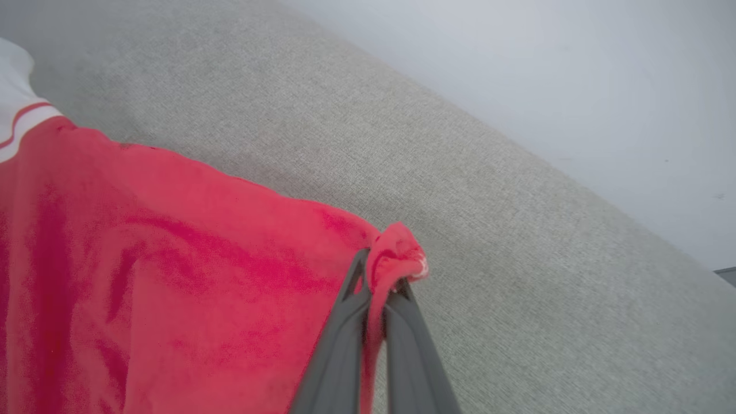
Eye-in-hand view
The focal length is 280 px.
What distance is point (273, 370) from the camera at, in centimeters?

15.3

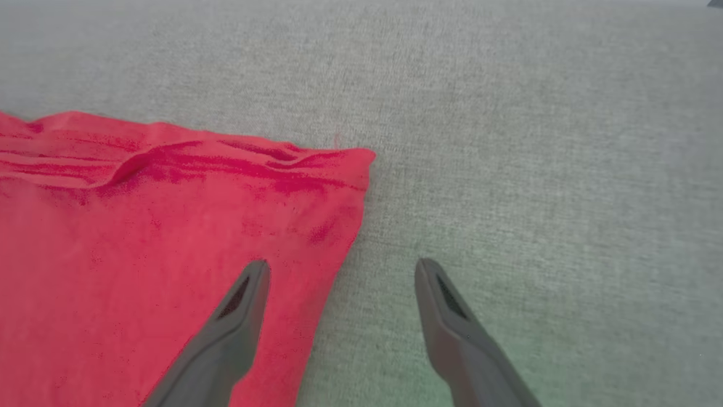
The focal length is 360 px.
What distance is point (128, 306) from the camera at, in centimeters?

14.5

